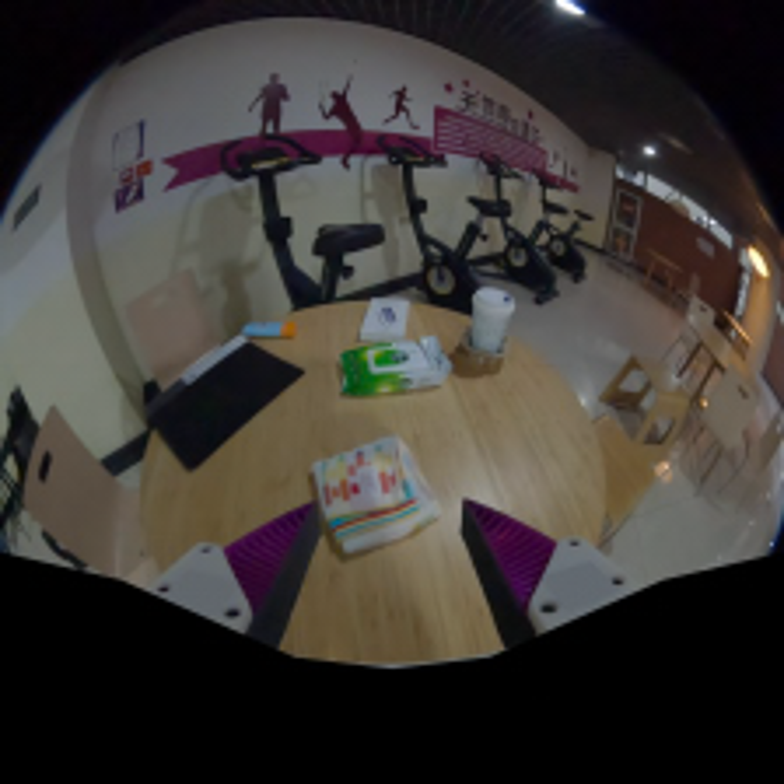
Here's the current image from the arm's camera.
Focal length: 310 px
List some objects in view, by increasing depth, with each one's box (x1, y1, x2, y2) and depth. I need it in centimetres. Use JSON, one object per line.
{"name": "black folder", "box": [147, 343, 304, 469], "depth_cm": 50.2}
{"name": "white cup", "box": [472, 287, 514, 354], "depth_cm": 57.6}
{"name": "green wet wipes pack", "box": [340, 336, 452, 396], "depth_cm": 59.5}
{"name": "brown cup holder", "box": [452, 329, 508, 378], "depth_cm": 65.9}
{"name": "wooden chair", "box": [592, 416, 654, 546], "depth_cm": 84.3}
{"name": "wooden chair", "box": [126, 270, 220, 388], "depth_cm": 105.6}
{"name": "black exercise bike", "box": [220, 133, 385, 312], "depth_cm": 107.3}
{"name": "black exercise bike", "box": [378, 136, 511, 312], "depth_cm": 213.8}
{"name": "black exercise bike", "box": [480, 154, 560, 304], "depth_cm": 285.1}
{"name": "black exercise bike", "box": [528, 175, 592, 284], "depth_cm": 348.5}

